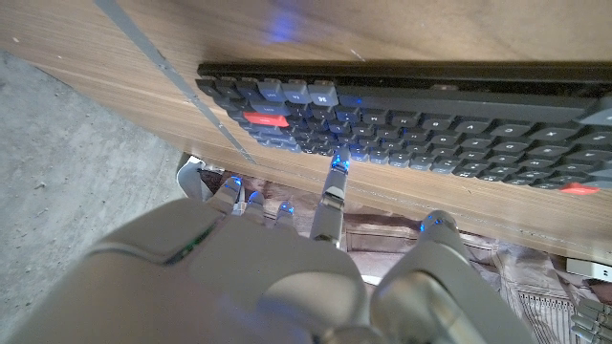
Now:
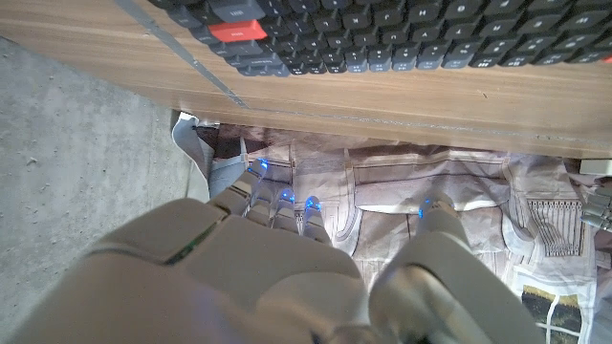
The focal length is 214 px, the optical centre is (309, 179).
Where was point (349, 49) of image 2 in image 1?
[354, 145]
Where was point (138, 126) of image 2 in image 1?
[148, 164]
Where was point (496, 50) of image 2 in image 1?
[473, 168]
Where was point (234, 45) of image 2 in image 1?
[260, 126]
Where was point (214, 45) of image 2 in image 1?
[243, 123]
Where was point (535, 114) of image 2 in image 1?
[515, 212]
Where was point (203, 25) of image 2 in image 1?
[239, 110]
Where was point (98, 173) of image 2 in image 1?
[97, 203]
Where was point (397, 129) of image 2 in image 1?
[391, 203]
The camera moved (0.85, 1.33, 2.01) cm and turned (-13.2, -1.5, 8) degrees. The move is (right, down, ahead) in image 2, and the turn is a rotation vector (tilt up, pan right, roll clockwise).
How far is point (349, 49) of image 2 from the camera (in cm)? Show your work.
Match in image 1: (354, 145)
Lens distortion: small, but non-square pixels can throw off triangulation
Depth: about 16.1 cm
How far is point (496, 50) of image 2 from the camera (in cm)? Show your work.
Match in image 1: (473, 168)
Lens distortion: small, but non-square pixels can throw off triangulation
Depth: about 14.3 cm
